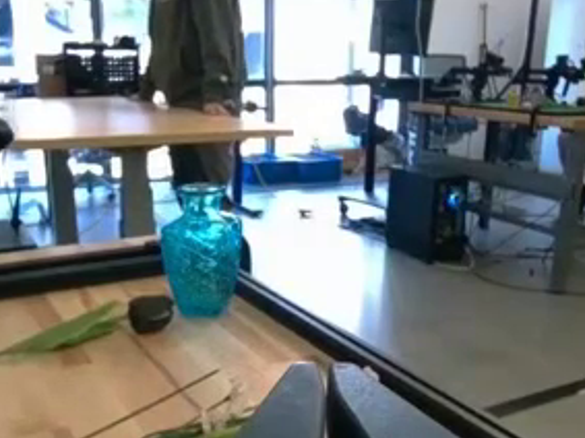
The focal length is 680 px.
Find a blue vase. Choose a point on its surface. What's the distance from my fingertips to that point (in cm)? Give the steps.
Where the fingertips would meet: pixel (339, 397), depth: about 10.9 cm
Blue vase: pixel (201, 238), depth: about 63.9 cm
Ahead = object depth - fingertip depth = 63.9 - 10.9 = 53.0 cm
Right of the fingertips: about -7.9 cm
Down from the fingertips: about -6.0 cm
Total distance = sqrt(ahead^2 + right^2 + down^2) = sqrt(53.0^2 + (-7.9)^2 + (-6.0)^2) = 53.9 cm
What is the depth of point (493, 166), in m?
3.504
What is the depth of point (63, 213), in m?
2.935
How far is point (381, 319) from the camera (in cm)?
295.7
